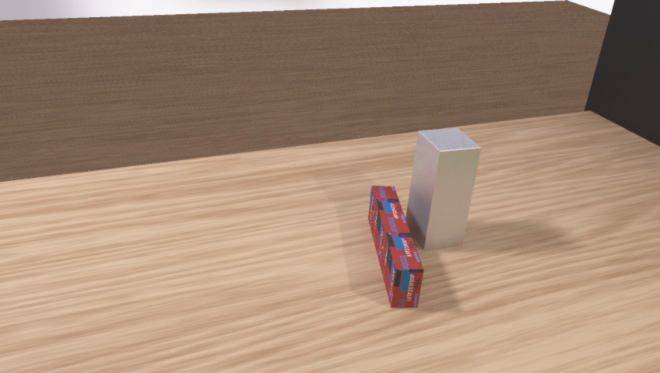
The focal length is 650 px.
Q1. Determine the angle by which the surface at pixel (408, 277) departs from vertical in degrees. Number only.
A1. 0

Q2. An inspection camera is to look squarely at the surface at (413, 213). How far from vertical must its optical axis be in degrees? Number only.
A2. 90

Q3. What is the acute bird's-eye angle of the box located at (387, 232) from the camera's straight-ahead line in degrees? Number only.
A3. 7

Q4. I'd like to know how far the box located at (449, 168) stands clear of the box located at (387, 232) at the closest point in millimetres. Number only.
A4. 14

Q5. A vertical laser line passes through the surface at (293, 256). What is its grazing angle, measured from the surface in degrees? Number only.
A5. 90

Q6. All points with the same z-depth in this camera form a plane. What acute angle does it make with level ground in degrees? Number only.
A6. 61

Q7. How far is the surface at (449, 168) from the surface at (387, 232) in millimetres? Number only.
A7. 89

